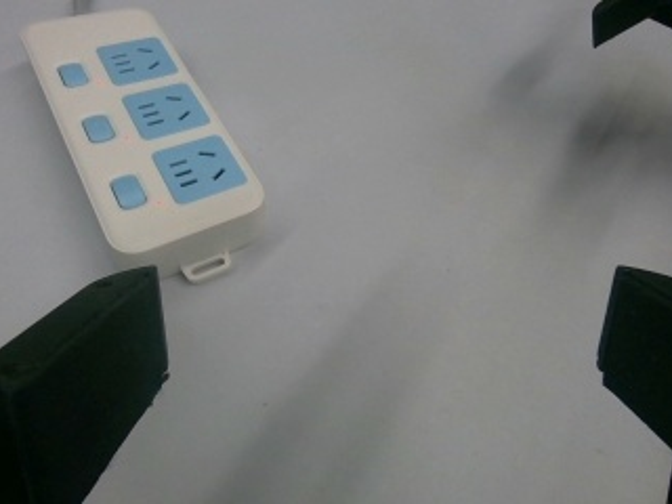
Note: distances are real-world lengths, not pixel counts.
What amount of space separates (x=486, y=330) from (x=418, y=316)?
0.035 meters

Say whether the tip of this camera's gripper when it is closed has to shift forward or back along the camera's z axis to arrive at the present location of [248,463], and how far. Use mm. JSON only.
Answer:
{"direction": "forward", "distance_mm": 65}

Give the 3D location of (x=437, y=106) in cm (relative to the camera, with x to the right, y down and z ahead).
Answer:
(7.0, -10.1, 31.4)

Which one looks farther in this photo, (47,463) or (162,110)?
(162,110)

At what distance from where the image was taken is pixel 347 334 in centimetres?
21.4

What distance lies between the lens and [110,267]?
0.693 feet

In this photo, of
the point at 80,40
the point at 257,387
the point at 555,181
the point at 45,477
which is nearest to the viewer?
the point at 45,477

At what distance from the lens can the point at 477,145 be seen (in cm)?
29.9

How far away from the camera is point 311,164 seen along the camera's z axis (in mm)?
266

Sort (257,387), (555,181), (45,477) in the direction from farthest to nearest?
(555,181) → (257,387) → (45,477)

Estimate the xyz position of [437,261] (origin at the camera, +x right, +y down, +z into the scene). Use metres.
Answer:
(0.055, 0.005, 0.245)

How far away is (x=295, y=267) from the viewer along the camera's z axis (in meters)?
0.228

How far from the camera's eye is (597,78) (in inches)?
14.41

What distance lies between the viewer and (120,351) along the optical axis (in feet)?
0.246

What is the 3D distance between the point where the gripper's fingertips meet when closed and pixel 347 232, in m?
0.133

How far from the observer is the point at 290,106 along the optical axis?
0.289m

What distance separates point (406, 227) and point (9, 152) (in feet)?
0.696

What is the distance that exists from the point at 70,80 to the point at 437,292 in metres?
0.215

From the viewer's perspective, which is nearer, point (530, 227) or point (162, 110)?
point (162, 110)

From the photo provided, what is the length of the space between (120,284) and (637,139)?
373 mm

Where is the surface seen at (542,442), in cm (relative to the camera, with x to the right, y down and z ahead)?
(9.2, 8.5, 20.1)

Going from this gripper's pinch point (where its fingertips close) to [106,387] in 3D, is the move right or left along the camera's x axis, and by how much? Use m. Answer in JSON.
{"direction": "left", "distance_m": 0.047}

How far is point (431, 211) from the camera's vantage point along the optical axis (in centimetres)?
26.2

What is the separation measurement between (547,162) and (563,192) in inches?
0.99

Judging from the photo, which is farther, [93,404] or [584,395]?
[584,395]

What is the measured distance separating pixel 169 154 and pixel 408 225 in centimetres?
12.9

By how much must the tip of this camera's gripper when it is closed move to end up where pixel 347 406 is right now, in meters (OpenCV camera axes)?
(-0.006, 0.059, 0.083)
